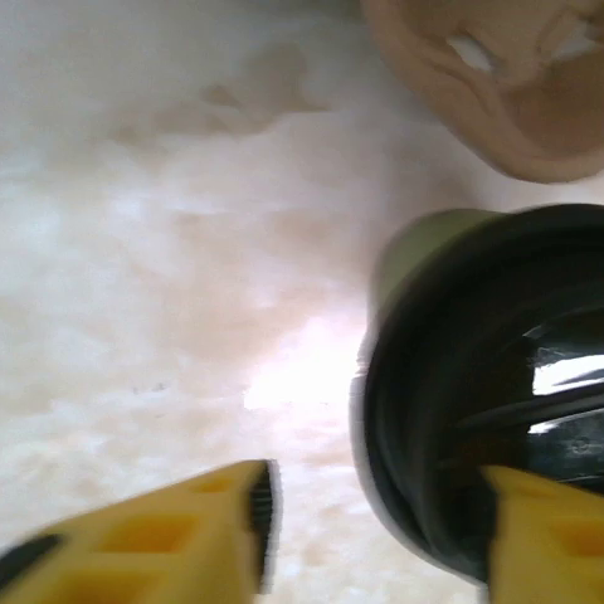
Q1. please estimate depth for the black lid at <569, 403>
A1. About 0.090 meters.

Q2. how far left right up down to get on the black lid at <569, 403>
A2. 0.035 meters right and 0.017 meters up.

